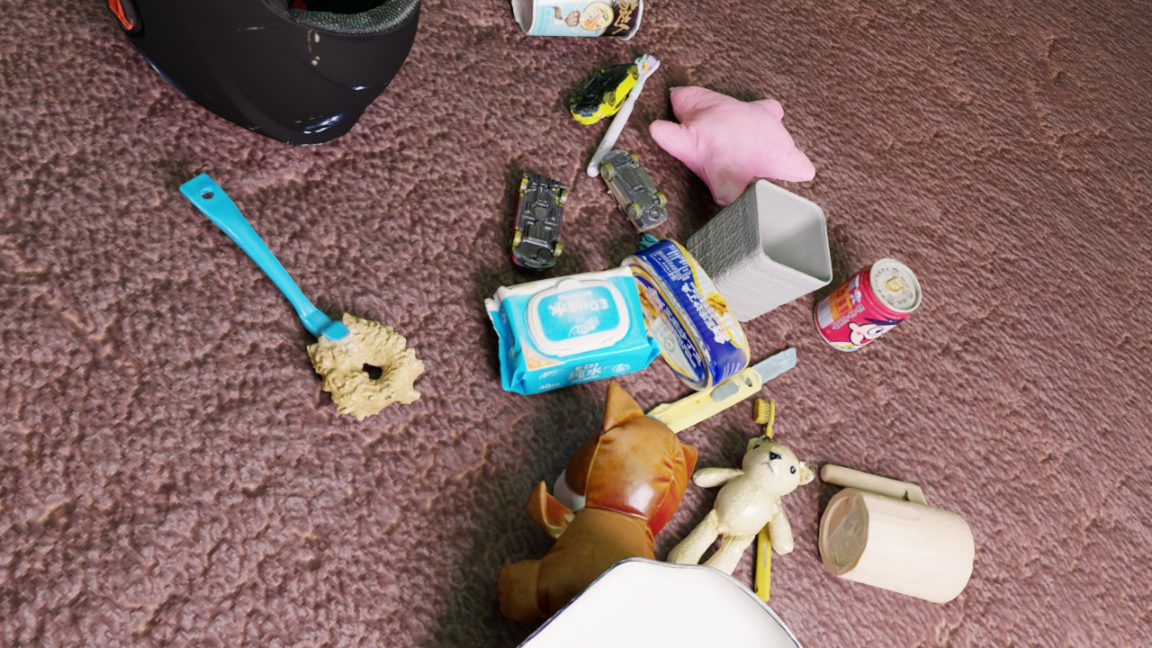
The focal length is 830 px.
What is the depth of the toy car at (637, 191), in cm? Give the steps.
Opposite edges: (608, 152), (658, 226)
True size across the line of sight: about 9.1 cm
Size in pixels = sqrt((658 - 608)^2 + (226 - 152)^2) = 89 px
Distance = focal length * true size / size in pixels = 830 * 9.1 / 89 = 84.9 cm
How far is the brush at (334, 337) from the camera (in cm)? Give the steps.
Opposite edges: (205, 174), (378, 413)
True size across the line of sight: about 23.8 cm
Size in pixels = sqrt((378 - 205)^2 + (413 - 174)^2) = 295 px
Distance = focal length * true size / size in pixels = 830 * 23.8 / 295 = 67.0 cm
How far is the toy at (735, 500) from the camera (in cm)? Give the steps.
Opposite edges: (763, 436), (724, 572)
True size across the line of sight: about 12.2 cm
Size in pixels = sqrt((763 - 724)^2 + (572 - 436)^2) = 141 px
Distance = focal length * true size / size in pixels = 830 * 12.2 / 141 = 71.8 cm
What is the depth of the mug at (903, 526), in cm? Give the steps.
Opposite edges: (821, 516), (974, 556)
True size across the line of sight: about 14.4 cm
Size in pixels = sqrt((974 - 821)^2 + (556 - 516)^2) = 158 px
Distance = focal length * true size / size in pixels = 830 * 14.4 / 158 = 75.6 cm
